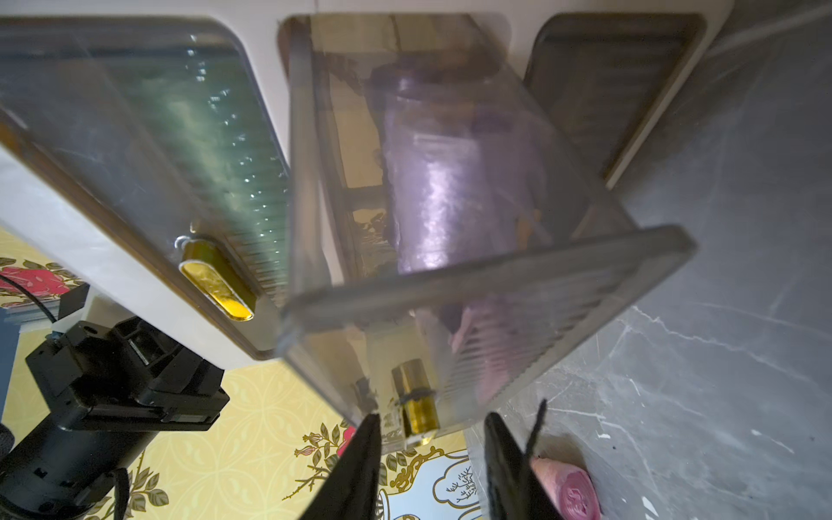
Is the pink roll sitting left or right of the fingertips? Answer: right
Along the gripper's forward direction, how far do the fingertips have left to the pink roll? Answer in millimeters. No need to be exact. Answer: 68 mm
